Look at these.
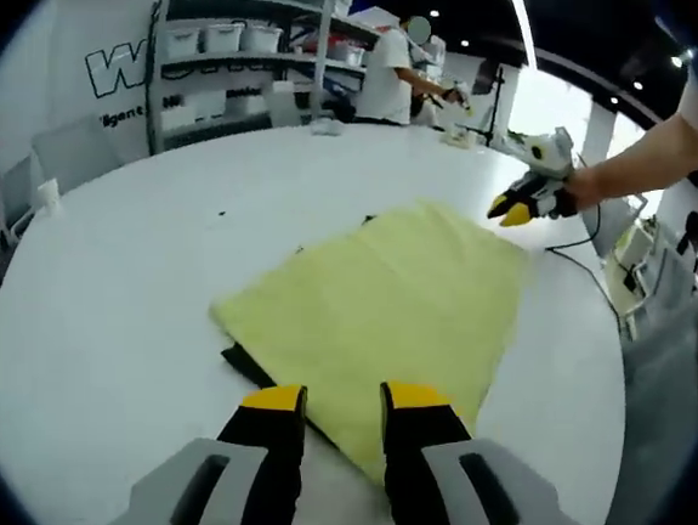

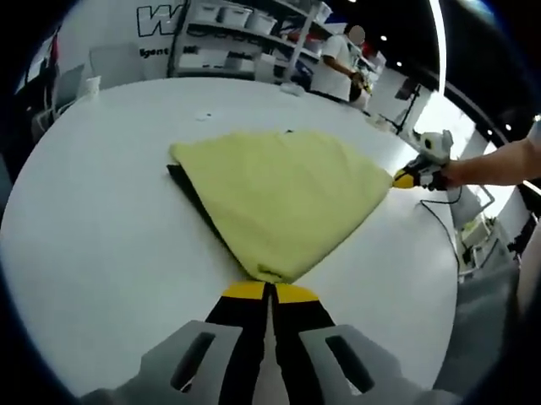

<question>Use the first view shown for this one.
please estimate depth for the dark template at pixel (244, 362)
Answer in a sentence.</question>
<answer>It's about 0.162 metres away.</answer>
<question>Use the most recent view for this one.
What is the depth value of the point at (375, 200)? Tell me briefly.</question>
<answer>Looks like 0.261 metres.</answer>
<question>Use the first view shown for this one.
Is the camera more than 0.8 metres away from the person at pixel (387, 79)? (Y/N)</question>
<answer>Y.</answer>
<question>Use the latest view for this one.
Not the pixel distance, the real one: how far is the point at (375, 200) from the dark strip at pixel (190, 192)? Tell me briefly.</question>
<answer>Around 0.267 metres.</answer>
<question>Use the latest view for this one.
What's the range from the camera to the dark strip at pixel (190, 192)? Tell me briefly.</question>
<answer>Roughly 0.165 metres.</answer>
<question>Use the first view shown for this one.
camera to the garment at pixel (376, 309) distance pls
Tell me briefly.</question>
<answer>About 0.223 metres from the camera.</answer>
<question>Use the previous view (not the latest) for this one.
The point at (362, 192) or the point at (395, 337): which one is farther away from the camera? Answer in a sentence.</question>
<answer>The point at (362, 192) is the farther one.</answer>
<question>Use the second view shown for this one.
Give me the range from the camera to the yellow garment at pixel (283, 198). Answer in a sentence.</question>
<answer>The camera is 0.186 metres from the yellow garment at pixel (283, 198).</answer>
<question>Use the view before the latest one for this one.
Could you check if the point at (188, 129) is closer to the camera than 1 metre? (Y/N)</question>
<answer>N.</answer>
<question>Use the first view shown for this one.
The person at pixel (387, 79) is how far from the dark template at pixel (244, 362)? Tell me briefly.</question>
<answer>Just about 1.600 metres.</answer>
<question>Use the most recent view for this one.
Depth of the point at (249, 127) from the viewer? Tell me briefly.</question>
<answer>About 0.317 metres from the camera.</answer>
